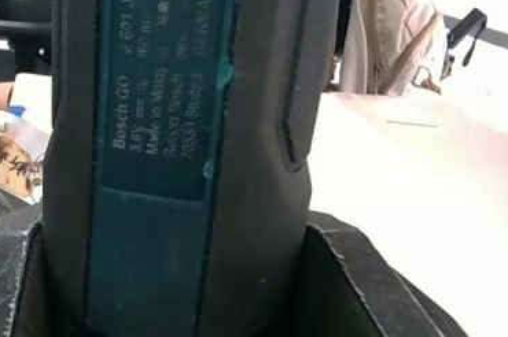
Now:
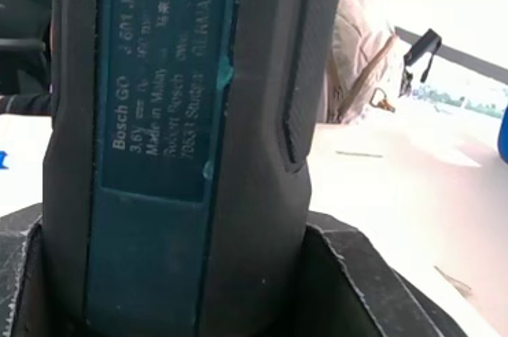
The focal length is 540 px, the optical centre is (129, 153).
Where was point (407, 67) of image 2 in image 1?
[449, 49]
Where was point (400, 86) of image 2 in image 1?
[442, 68]
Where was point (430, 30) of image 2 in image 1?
[475, 10]
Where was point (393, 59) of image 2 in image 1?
[437, 37]
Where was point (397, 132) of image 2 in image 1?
[450, 105]
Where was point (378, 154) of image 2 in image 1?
[432, 124]
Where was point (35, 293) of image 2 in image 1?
on the gripper
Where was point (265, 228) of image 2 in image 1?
on the gripper
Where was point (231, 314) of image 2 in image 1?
on the gripper
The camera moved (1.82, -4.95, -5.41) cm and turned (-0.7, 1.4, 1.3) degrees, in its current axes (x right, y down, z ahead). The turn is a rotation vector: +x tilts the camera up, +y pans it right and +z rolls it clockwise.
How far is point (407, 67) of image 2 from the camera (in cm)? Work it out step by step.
Same point in image 1: (449, 49)
Lens distortion: small
Corrected for the turn = (449, 49) rotated by (0.7, -1.4, -1.3) degrees = (430, 37)
Disparity in y = 37 - 67 = -30 px
Pixels from centre = 37 - 153 = -116 px
Depth = (focal length * move down - pixels from centre * move ahead) / disparity = (540 * (-4.95) - (-116) * (-5.41)) / (-30) = (-2673 - 627.56) / (-30) = -3300.56 / (-30) = 110.0 cm
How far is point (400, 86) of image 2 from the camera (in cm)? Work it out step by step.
Same point in image 1: (442, 68)
Lens distortion: small
Corrected for the turn = (442, 68) rotated by (0.7, -1.4, -1.3) degrees = (423, 56)
Disparity in y = 56 - 86 = -30 px
Pixels from centre = 56 - 153 = -97 px
Depth = (focal length * move down - pixels from centre * move ahead) / disparity = (540 * (-4.95) - (-97) * (-5.41)) / (-30) = (-2673 - 524.77) / (-30) = -3197.77 / (-30) = 106.6 cm
